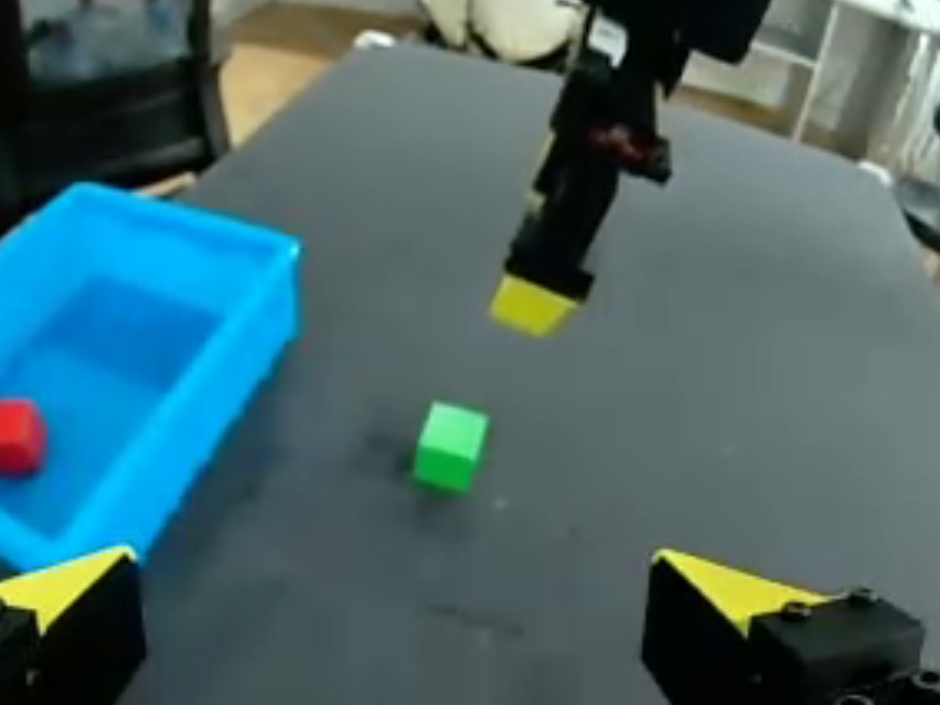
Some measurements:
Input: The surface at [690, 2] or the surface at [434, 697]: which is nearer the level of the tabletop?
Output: The surface at [434, 697].
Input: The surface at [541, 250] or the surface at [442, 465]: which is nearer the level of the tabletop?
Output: The surface at [442, 465].
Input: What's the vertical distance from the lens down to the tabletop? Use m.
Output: Approximately 0.301m.
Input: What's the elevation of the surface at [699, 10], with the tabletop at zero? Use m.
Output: Approximately 0.260m.
